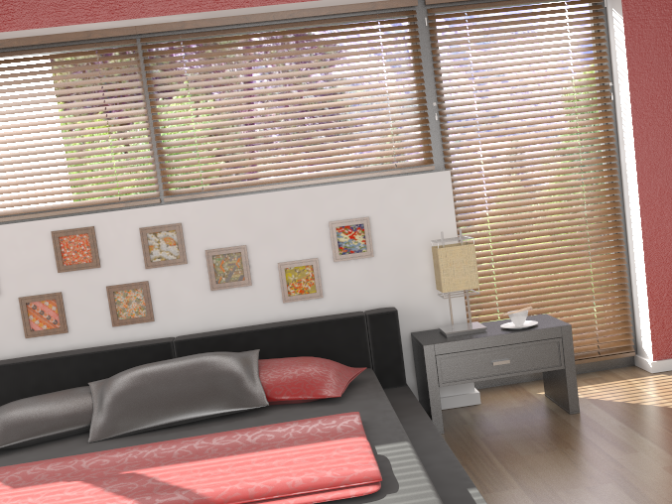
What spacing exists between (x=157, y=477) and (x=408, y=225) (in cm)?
208

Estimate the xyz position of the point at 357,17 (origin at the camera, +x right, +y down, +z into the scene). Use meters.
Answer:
(0.12, -1.21, 4.60)

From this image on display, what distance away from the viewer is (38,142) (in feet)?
15.1

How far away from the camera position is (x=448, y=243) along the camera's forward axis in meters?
4.40

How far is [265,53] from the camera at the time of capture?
463cm

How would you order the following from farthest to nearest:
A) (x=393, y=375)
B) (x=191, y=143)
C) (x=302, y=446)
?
(x=191, y=143) → (x=393, y=375) → (x=302, y=446)

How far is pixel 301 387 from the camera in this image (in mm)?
3638

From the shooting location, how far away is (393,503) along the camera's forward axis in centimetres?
235

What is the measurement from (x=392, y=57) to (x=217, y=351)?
1763 mm

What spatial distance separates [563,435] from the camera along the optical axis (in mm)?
3742

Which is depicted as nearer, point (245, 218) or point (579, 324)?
point (245, 218)

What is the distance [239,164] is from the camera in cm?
460

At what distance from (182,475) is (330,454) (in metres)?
0.46

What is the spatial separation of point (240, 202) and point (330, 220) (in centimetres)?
44

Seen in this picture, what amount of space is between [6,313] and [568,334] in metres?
2.66

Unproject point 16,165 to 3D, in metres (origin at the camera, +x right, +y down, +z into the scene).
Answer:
(-1.62, -0.44, 4.60)

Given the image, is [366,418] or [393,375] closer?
[366,418]

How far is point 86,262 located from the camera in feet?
14.1

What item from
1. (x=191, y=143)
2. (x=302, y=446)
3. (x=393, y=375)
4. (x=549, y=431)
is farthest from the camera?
(x=191, y=143)

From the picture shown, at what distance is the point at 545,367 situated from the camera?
4.02 metres

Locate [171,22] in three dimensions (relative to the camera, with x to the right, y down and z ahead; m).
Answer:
(-0.82, -1.15, 4.52)

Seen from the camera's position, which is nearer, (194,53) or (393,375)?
(393,375)

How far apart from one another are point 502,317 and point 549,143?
981 mm
